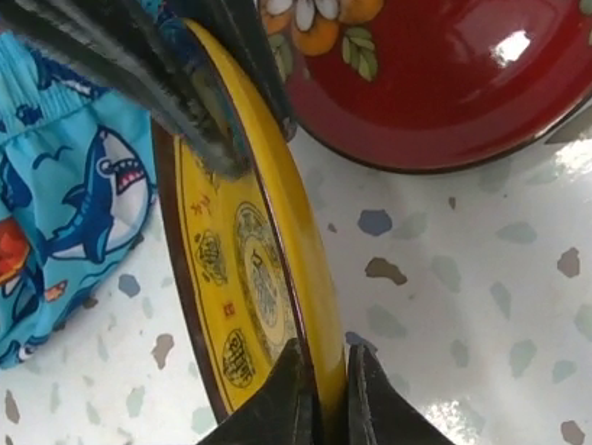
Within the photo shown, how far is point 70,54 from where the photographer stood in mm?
161

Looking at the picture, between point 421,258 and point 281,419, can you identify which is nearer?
point 281,419

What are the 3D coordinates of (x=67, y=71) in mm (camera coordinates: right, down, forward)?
(-102, -66, 269)

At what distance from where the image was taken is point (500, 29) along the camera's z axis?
0.225 m

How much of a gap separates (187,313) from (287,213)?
0.141 metres

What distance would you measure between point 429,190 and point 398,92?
4.3 cm

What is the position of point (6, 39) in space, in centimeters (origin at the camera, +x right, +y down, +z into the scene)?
(-12.4, -7.8, 26.2)

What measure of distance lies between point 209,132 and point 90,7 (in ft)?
0.124

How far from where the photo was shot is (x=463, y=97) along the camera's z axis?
227 millimetres

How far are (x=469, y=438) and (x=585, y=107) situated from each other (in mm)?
139

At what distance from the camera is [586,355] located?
0.206 m

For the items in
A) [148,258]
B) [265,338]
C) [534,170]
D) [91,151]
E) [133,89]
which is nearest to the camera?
[133,89]

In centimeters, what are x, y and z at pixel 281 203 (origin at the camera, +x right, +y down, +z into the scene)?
(-0.3, -0.3, 10.8)

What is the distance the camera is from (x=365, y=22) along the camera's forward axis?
252mm

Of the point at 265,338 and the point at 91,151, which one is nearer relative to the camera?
the point at 265,338

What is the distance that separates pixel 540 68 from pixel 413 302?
4.09 inches

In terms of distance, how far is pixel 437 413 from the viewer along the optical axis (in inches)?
9.10

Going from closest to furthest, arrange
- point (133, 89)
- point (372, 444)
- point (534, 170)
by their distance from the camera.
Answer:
point (372, 444), point (133, 89), point (534, 170)

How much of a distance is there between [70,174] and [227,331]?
4.70 inches

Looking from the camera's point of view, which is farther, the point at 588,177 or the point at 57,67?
the point at 57,67

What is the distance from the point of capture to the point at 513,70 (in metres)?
0.219

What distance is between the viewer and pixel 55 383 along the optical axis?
339 millimetres

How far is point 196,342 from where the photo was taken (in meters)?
0.230
